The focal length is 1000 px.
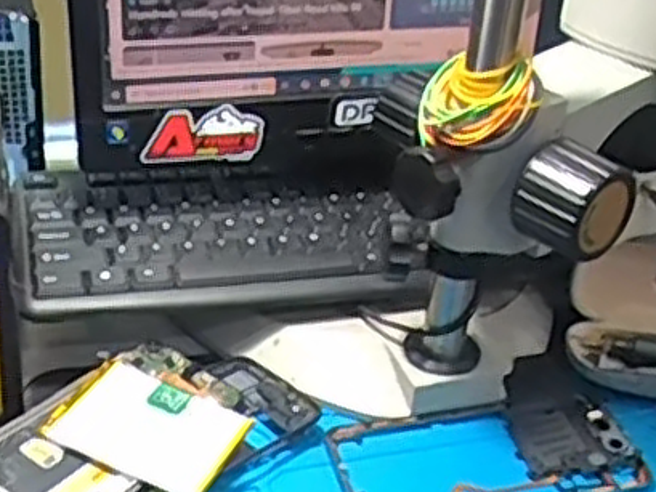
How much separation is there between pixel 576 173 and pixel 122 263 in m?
0.258

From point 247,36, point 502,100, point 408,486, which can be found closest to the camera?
point 502,100

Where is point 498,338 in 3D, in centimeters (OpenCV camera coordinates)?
(10.1, 5.5, 59.3)

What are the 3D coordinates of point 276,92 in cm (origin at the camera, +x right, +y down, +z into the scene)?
(-3.0, -9.1, 58.9)

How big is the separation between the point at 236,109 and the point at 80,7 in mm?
105

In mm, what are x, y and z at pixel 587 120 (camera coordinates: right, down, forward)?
(152, -73, 581)

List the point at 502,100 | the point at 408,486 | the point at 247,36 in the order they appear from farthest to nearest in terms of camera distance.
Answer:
1. the point at 247,36
2. the point at 408,486
3. the point at 502,100

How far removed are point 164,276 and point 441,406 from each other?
0.560 feet

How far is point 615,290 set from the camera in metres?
0.620

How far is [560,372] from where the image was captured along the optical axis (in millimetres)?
589

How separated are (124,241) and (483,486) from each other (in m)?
0.245

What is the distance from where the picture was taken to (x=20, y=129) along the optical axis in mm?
813

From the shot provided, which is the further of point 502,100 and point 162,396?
point 162,396

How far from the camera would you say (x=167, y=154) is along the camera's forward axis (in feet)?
1.914

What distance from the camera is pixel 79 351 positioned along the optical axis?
59.7 centimetres

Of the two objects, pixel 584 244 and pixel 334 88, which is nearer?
pixel 584 244

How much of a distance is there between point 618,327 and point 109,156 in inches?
12.88

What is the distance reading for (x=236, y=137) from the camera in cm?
59.2

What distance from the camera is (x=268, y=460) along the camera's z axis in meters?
0.524

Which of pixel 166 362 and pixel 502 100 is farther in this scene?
pixel 166 362

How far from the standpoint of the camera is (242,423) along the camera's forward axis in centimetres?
53.4

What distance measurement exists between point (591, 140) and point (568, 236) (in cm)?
13.6

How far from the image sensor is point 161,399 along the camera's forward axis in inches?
20.50
